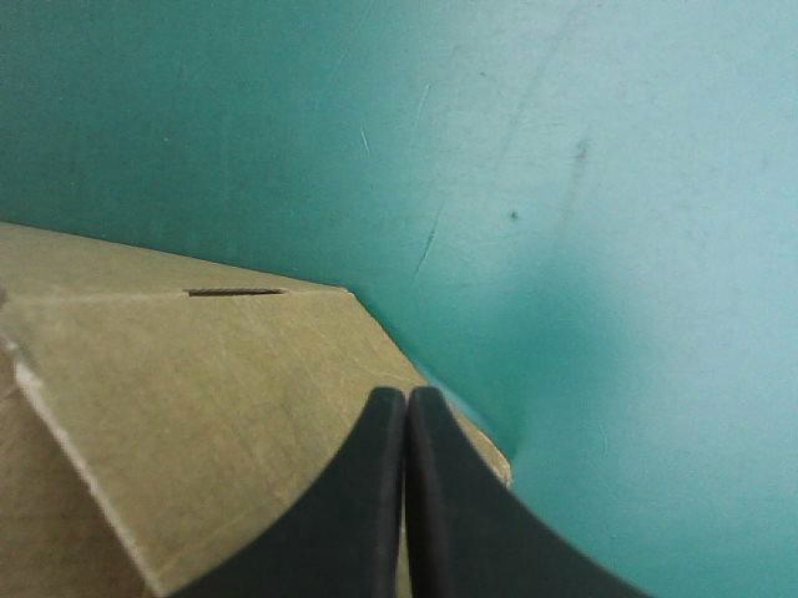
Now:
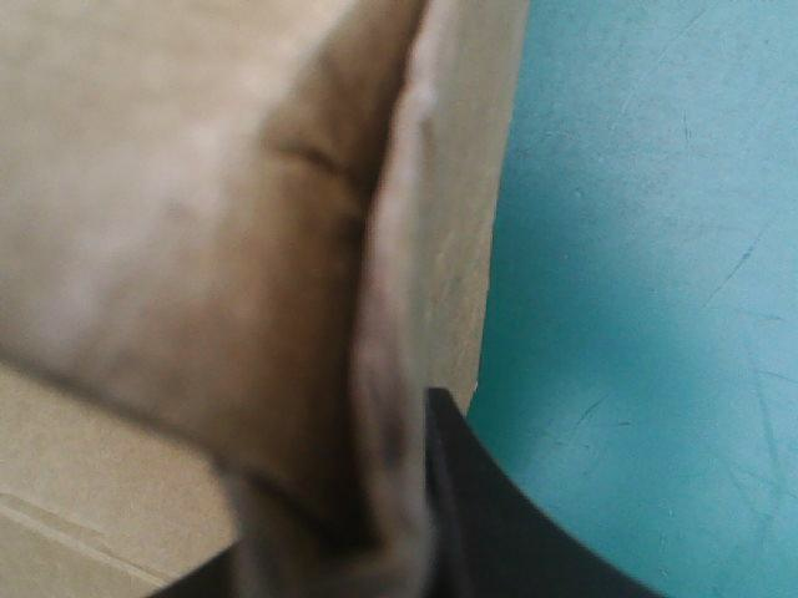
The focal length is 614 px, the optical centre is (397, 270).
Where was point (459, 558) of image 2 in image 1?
on the gripper
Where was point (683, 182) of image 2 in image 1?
[368, 192]
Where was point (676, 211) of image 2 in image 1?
[368, 217]
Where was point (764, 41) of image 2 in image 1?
[403, 61]
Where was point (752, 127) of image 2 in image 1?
[409, 136]
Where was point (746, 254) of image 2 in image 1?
[427, 244]
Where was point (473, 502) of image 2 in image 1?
on the gripper
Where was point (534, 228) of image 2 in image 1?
[261, 255]
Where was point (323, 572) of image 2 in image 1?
on the gripper
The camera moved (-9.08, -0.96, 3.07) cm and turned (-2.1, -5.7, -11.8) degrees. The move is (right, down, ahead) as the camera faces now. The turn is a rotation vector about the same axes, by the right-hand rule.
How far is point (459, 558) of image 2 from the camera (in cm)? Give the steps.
Same point in image 1: it moves with the camera, so can't triangulate
Estimated depth ≈ 6.6 cm
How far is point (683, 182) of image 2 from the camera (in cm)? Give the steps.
Same point in image 1: (368, 192)
Lens distortion: small
Corrected for the turn = (368, 192) rotated by (2.1, 5.7, 11.8) degrees = (448, 171)
Disparity in x = 448 − 683 = -235 px
Pixels from centre = 448 − 397 = 51 px
Depth = (focal length × move right − pixels from centre × move ahead) ÷ disparity = (614 × (-9.08) − 51 × 3.07) ÷ (-235) = (-5575.12 − 156.57) ÷ (-235) = -5731.69 ÷ (-235) = 24.4 cm
